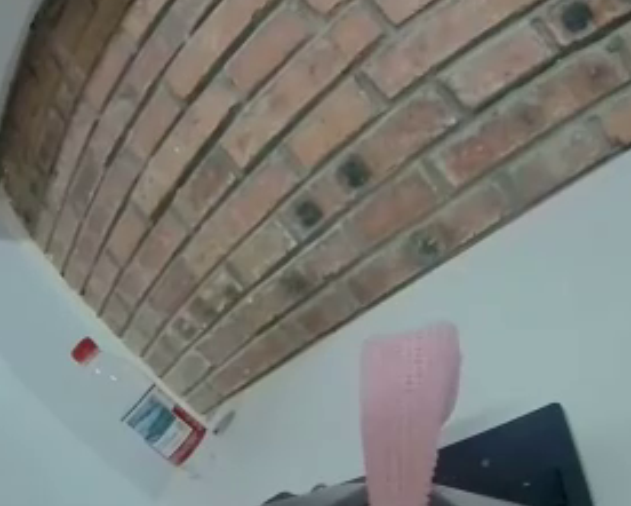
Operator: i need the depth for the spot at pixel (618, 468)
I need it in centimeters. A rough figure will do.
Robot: 8
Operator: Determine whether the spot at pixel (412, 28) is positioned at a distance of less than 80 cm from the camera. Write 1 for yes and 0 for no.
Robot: 1
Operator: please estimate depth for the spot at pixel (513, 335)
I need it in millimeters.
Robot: 194
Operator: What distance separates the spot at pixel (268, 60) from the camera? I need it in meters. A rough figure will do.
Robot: 0.39
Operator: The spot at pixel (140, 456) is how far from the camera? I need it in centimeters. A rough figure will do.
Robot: 59
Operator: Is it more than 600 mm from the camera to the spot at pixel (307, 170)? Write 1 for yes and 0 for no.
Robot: 0
